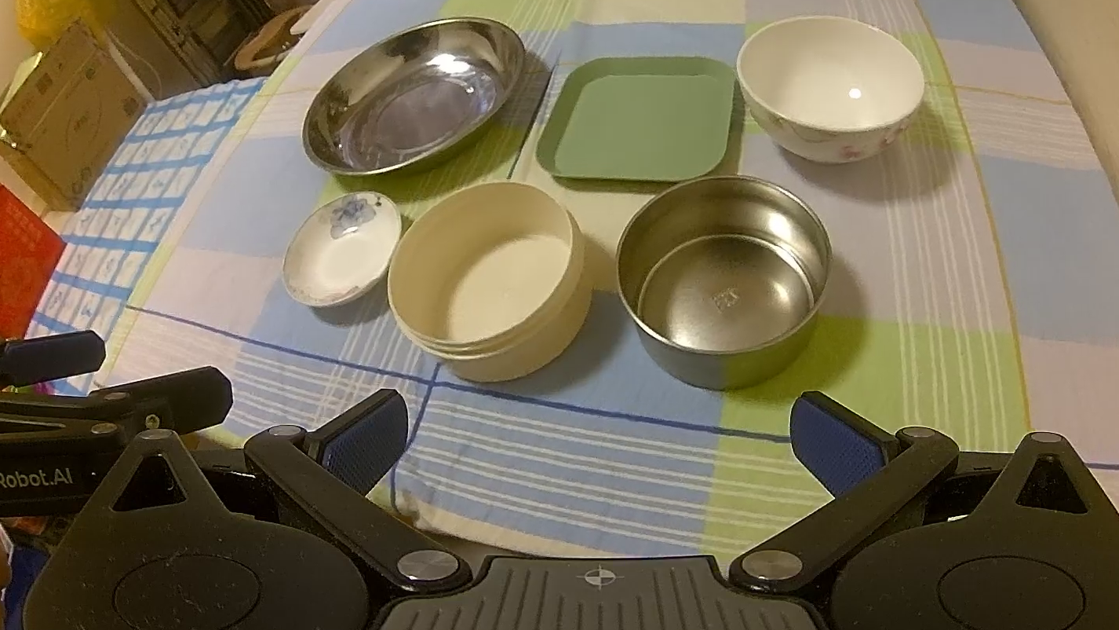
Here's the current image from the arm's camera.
> Looking at this photo, what's the depth of the green square plate?
[A] 43.3 centimeters [B] 65.3 centimeters
[A]
> How wide should I open the fingers to get around the green square plate?
[A] 9.0 centimeters [B] 13.8 centimeters
[B]
> Distance of the green square plate at [641, 117] relative to the white bowl at [833, 89]?
[A] 8.0 centimeters [B] 14.4 centimeters
[B]
